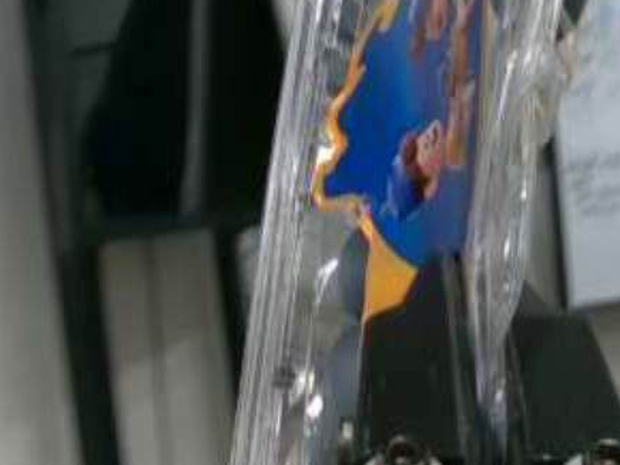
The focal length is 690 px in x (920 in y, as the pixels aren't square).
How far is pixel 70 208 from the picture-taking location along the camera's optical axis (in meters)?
0.795

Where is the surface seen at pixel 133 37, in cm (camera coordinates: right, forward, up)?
(-21.5, 91.0, 18.1)

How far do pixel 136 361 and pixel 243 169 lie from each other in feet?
0.969

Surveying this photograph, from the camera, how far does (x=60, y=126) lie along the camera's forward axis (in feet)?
2.597

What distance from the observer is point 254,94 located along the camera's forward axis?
119.5cm

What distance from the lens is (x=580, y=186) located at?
223.5 centimetres

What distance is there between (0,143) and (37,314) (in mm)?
157

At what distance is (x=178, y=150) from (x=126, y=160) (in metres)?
0.111

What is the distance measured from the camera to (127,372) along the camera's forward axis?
0.954 m

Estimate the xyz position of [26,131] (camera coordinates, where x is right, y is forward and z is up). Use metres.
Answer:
(-0.343, 0.910, 0.091)

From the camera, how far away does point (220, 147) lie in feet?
3.539

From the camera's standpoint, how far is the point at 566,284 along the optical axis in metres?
2.261

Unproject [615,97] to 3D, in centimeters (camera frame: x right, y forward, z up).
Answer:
(101.9, 220.1, 33.8)

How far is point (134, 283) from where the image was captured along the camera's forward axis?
39.48 inches

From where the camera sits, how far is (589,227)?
223.9cm
